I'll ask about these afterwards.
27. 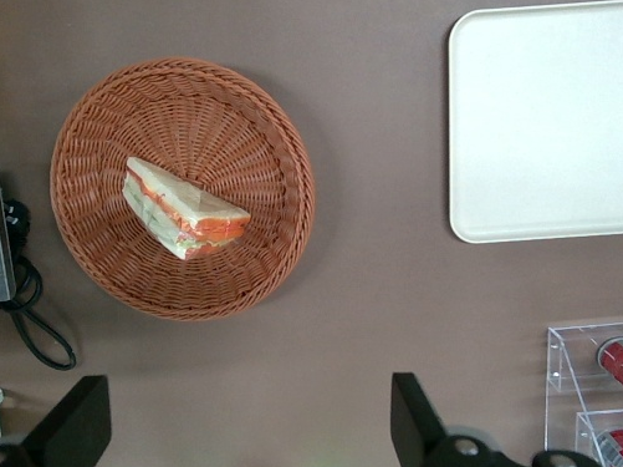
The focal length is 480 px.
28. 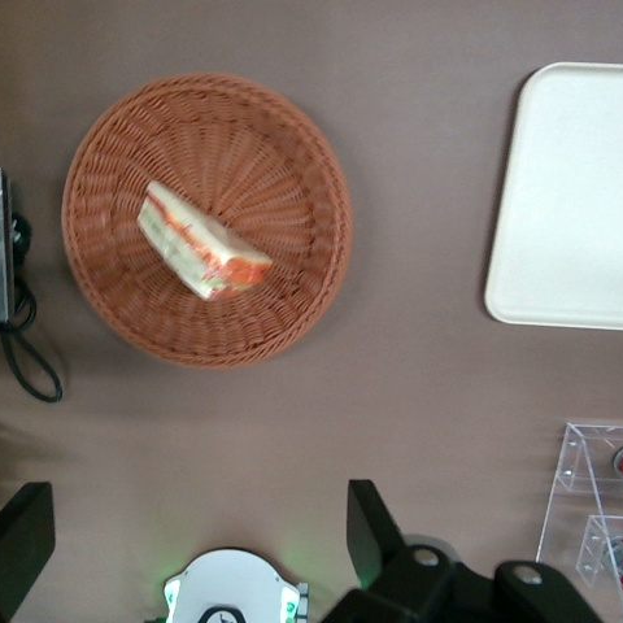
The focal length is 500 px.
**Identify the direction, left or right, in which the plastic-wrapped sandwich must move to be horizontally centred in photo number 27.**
Right

